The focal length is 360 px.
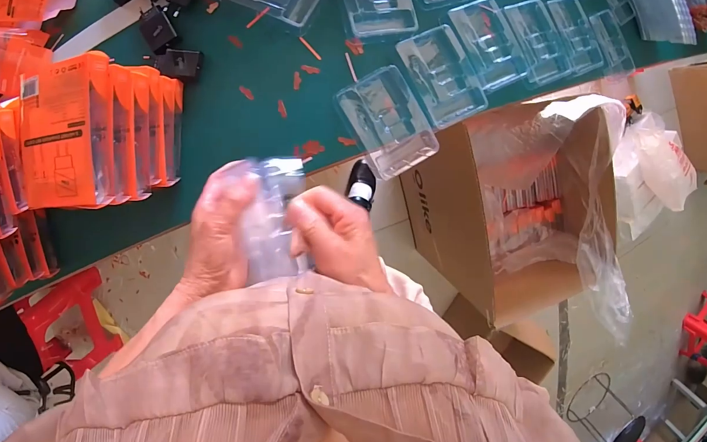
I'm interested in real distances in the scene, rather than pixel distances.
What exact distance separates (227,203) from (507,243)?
2.745 feet

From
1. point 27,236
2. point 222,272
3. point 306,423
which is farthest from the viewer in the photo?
point 27,236

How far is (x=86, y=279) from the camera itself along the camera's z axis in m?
1.169

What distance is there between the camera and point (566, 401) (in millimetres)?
1658

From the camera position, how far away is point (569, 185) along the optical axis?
855 mm

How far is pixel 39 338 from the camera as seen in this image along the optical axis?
0.795 metres

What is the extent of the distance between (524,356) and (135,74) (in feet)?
4.475

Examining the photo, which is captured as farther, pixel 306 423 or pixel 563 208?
pixel 563 208

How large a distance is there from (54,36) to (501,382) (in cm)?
69.8

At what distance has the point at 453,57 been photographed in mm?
433

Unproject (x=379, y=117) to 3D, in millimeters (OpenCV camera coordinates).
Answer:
(36, -131, 442)

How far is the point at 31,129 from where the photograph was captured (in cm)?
20.8

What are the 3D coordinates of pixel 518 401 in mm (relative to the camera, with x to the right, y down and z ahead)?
(114, 115, 198)

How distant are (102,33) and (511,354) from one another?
140.0 centimetres

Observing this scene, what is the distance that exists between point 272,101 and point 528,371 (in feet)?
4.244

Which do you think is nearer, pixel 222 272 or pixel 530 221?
pixel 222 272

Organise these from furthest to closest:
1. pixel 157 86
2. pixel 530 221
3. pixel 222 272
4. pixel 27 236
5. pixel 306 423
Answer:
pixel 530 221 → pixel 27 236 → pixel 157 86 → pixel 222 272 → pixel 306 423

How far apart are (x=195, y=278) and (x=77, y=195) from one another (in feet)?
0.427

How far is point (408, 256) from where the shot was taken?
1.375 m

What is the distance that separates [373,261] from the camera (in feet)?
0.985

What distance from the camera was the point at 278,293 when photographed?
0.222 metres

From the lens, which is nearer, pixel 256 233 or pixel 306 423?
pixel 306 423

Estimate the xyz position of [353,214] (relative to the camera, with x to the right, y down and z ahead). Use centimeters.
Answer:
(0.0, -0.6, 30.7)
